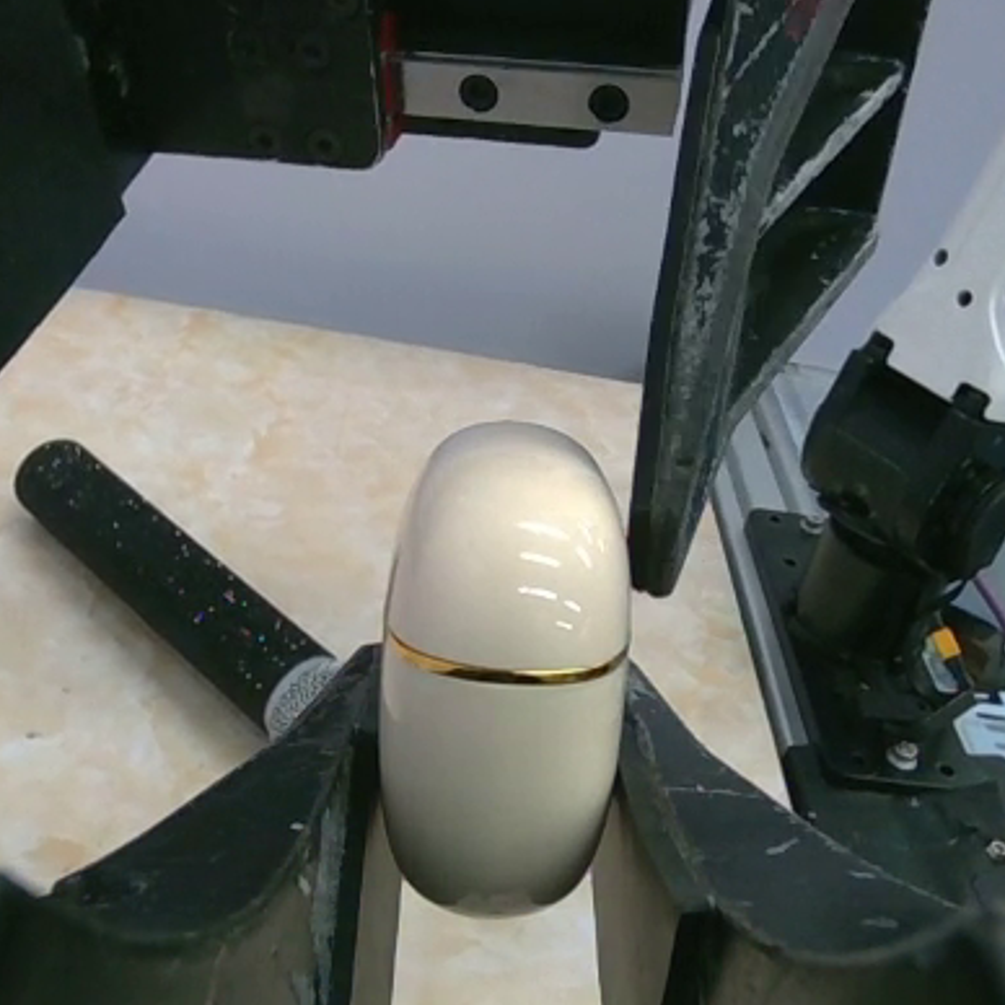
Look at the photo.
1. Looking at the picture, what's the actual width of the black cylinder located at (148,563) (centimetres)? A rough figure will do. Return JSON.
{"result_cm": 4}
2. What's the distance from my viewpoint to the black cylinder located at (148,563) (centimetres)? A rough figure will do. Return JSON.
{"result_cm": 46}
